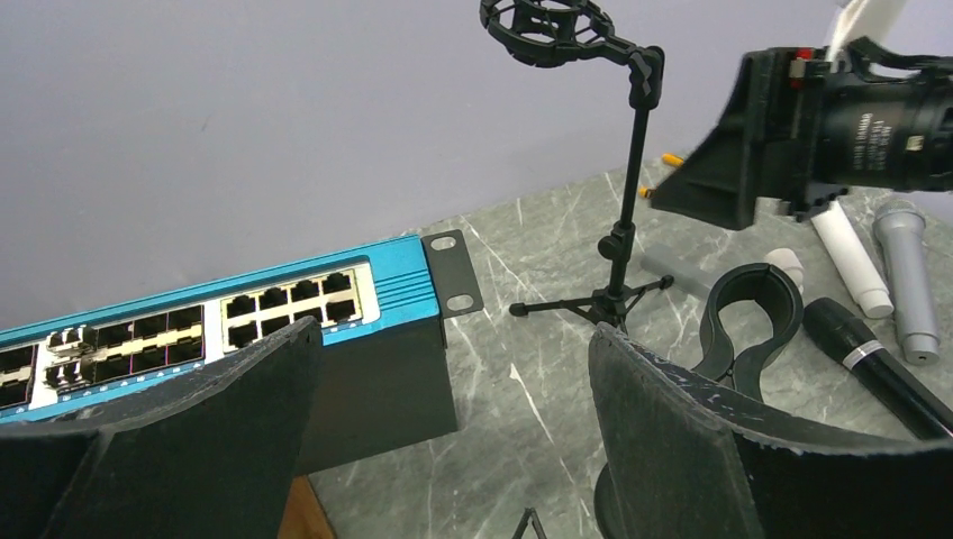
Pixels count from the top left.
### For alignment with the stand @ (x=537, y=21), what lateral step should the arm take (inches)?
1.8 inches to the right.

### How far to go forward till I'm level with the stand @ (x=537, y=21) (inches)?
10.5 inches.

